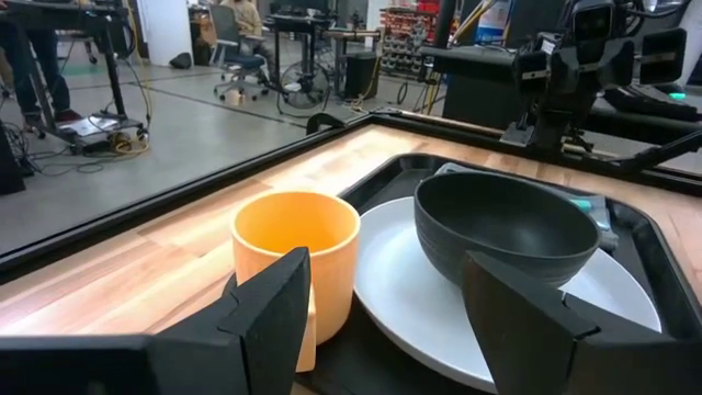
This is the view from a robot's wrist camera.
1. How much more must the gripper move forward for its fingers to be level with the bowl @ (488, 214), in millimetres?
234
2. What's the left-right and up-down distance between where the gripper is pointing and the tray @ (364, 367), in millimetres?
left by 4; down by 129
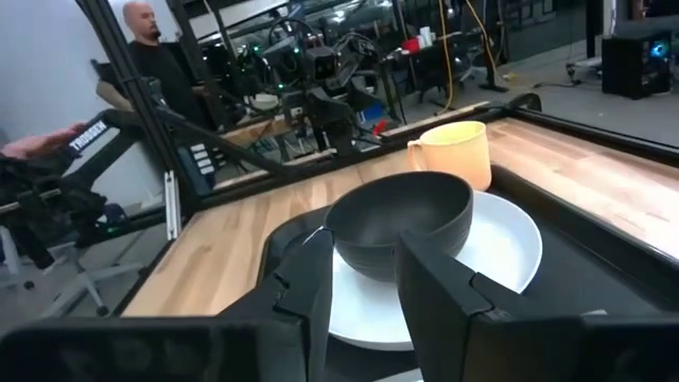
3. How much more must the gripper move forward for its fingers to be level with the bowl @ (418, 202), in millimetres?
275
